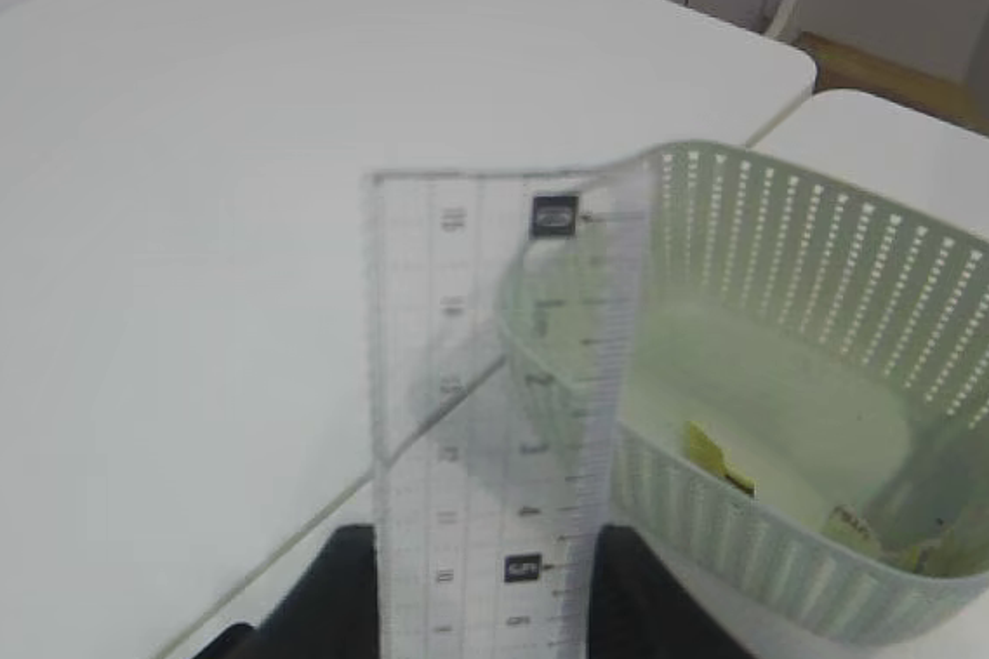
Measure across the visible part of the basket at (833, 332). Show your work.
Real span ≈ 17.9 cm
Edges: (803, 624), (853, 189)
Apparent span = √((853 − 803)² + (624 − 189)²) = 438 px
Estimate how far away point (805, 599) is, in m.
0.305
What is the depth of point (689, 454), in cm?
37.0
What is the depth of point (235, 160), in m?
0.573
